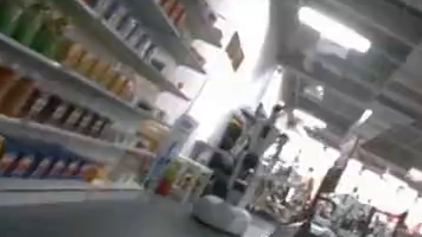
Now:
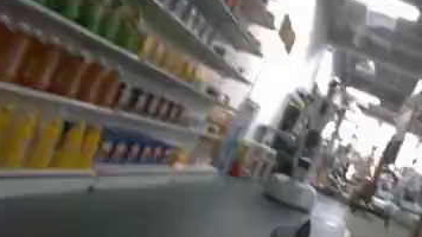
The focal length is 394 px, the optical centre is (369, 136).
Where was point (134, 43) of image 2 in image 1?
[57, 49]
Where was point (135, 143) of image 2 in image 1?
[45, 157]
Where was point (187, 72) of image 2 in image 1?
[118, 84]
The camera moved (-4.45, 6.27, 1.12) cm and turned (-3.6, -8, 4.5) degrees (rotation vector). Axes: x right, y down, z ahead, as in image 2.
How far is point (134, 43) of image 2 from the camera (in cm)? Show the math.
Match in image 1: (57, 49)
Lens distortion: too large to triangulate
Estimated depth ~ 220.5 cm
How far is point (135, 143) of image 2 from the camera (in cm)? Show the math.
Match in image 1: (45, 157)
Lens distortion: too large to triangulate
Estimated depth ~ 265.7 cm
